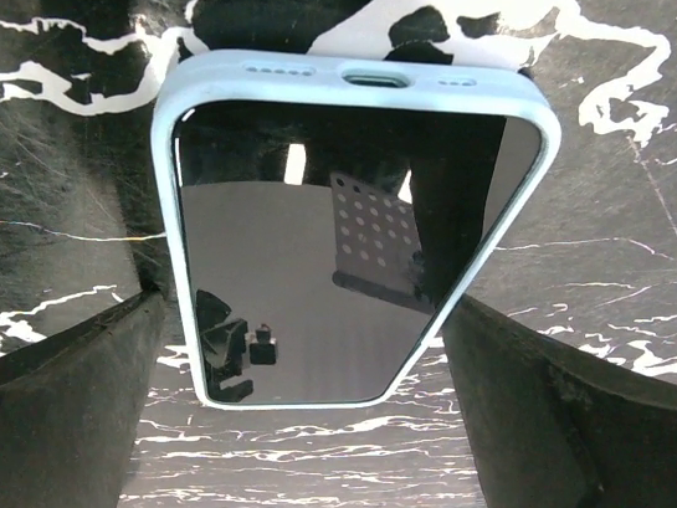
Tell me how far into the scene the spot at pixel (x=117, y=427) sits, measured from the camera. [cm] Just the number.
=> 11.1
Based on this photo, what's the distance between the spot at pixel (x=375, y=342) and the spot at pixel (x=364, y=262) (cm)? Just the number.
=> 4.4
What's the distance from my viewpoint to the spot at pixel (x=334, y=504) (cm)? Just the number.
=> 45.7
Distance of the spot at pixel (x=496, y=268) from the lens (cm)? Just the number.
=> 14.8
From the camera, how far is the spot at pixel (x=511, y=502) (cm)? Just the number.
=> 10.2
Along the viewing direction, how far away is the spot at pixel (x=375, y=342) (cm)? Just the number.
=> 15.6
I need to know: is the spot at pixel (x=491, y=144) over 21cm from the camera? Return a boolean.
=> False
